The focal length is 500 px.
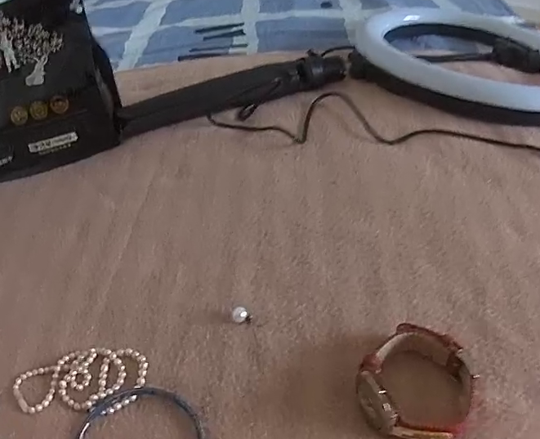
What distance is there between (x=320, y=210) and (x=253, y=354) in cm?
12.0

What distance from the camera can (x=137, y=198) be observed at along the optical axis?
369 millimetres

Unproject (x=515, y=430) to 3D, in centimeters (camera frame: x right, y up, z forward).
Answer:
(12.6, -9.7, 21.4)

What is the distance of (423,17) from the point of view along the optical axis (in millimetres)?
566

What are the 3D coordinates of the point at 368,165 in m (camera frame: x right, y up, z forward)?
(0.073, 0.042, 0.372)

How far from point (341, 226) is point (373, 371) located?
12.0 cm

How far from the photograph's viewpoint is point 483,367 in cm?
24.2

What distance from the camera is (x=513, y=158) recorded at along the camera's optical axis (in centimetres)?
37.4

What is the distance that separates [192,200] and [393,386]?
0.195 meters

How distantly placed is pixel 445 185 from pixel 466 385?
16.6 centimetres

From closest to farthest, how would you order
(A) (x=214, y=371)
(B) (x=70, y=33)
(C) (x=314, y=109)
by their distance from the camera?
(A) (x=214, y=371)
(B) (x=70, y=33)
(C) (x=314, y=109)

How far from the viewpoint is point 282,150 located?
1.297 ft

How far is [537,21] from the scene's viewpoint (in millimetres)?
1466

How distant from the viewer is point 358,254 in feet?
1.014

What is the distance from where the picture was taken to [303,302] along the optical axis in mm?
283

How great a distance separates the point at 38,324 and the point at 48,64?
226 mm

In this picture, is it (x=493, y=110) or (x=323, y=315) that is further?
(x=493, y=110)

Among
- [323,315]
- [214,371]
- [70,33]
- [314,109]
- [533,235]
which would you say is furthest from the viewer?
[314,109]

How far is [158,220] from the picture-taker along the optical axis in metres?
0.348

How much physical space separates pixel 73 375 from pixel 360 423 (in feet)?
0.517

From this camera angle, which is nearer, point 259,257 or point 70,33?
point 259,257

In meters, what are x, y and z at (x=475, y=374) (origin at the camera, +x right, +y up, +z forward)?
(0.101, -0.070, 0.221)

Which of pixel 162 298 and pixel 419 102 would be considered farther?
pixel 419 102
